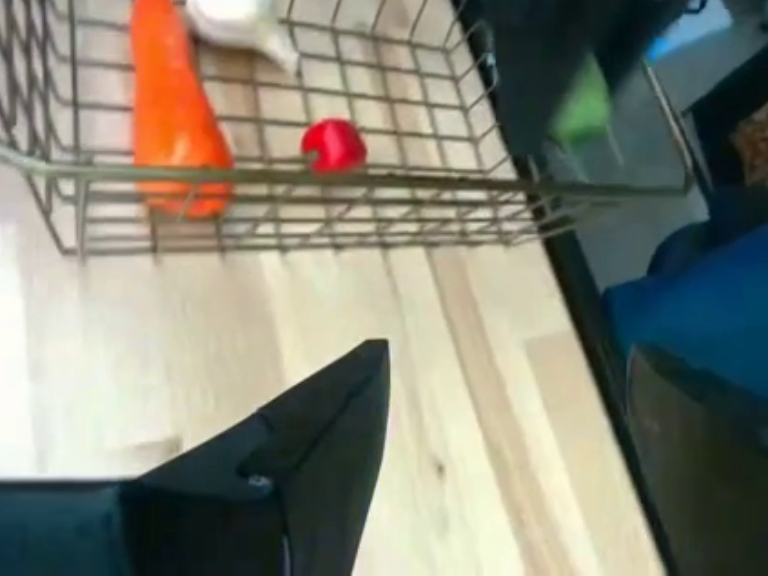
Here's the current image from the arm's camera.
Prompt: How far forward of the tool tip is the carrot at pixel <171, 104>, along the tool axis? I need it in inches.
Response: 6.9 in

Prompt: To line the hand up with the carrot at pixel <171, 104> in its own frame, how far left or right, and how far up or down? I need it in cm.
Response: Left by 14.1 cm / up by 2.9 cm

